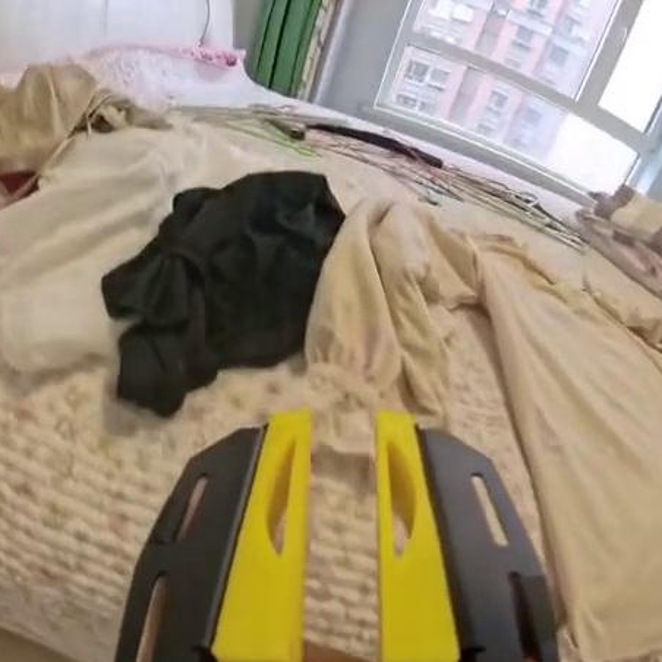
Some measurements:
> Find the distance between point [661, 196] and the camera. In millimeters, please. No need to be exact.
2078 mm
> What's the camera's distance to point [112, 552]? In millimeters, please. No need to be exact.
175 mm
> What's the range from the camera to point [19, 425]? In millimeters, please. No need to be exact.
193 mm
